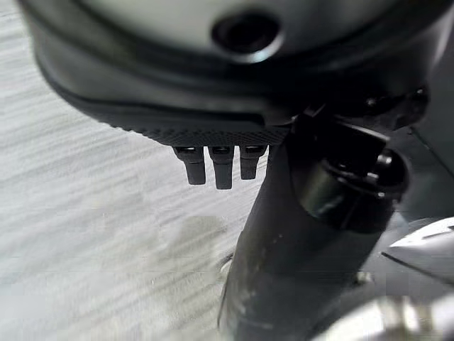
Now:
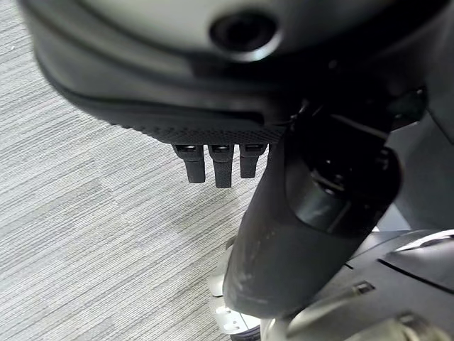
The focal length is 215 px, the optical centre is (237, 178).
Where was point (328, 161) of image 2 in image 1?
on the gripper
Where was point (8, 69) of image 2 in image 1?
hidden
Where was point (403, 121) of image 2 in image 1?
on the gripper
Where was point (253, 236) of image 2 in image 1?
on the gripper
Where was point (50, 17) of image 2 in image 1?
on the gripper
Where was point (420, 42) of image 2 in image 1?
on the gripper
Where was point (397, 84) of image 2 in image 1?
on the gripper
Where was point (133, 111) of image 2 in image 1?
on the gripper
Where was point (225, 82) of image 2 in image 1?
on the gripper
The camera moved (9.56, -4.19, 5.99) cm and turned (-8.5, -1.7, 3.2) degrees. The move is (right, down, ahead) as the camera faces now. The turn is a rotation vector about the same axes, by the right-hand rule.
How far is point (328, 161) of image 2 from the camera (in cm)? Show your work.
Match in image 1: it moves with the camera, so can't triangulate
Depth ≈ 5.9 cm
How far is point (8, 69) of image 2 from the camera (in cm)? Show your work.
Match in image 1: hidden, so can't triangulate
Depth ≈ 55.1 cm
